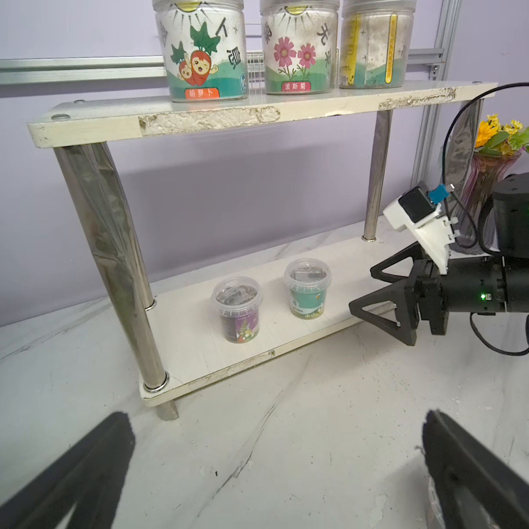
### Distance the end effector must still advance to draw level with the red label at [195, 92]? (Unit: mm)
254 mm

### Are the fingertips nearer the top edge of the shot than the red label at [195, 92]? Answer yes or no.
no

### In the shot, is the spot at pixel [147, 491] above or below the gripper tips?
below

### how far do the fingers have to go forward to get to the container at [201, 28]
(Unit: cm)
25.1 cm

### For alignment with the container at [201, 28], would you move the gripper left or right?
left

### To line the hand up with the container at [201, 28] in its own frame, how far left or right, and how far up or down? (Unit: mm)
69 mm left and 140 mm up

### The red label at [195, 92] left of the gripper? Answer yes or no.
yes

